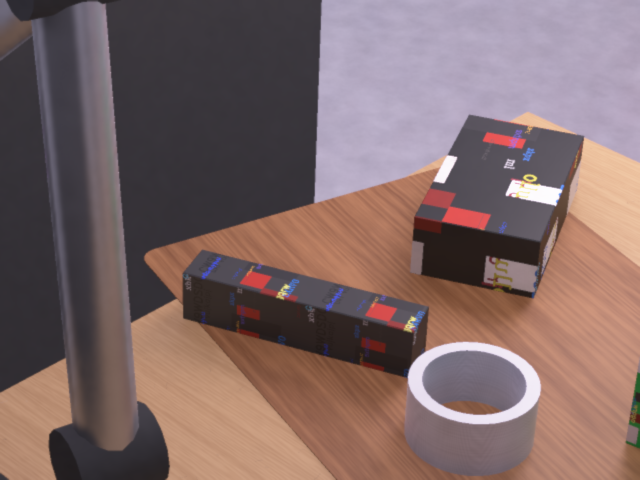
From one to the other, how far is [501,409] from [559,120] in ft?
7.03

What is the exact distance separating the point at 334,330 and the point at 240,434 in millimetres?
119

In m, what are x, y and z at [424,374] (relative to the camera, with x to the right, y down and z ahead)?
(0.077, 0.099, 1.281)

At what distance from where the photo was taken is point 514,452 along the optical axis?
1.25 metres

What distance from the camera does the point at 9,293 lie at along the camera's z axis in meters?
1.71

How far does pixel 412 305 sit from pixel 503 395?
0.333ft

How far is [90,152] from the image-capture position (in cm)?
97.5

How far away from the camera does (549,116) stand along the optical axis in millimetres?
3412

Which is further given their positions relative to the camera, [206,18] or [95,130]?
[206,18]

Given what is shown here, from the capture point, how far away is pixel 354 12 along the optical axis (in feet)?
12.37

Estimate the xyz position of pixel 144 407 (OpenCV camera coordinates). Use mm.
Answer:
(-110, 105, 1097)

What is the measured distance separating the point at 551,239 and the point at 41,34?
0.64 m

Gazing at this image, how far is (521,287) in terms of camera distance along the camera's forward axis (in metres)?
1.44

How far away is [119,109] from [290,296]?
1.432ft

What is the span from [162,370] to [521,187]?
0.35 metres

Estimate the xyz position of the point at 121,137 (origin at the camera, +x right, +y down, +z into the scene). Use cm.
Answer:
(-19.7, -10.2, 173.3)

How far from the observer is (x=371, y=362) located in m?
1.35

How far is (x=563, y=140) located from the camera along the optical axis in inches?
60.87

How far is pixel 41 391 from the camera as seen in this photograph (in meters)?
1.32

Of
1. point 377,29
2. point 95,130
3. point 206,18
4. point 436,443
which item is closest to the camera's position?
point 95,130

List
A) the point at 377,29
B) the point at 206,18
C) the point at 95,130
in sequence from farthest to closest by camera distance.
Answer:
the point at 377,29 > the point at 206,18 > the point at 95,130

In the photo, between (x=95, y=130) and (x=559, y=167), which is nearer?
(x=95, y=130)
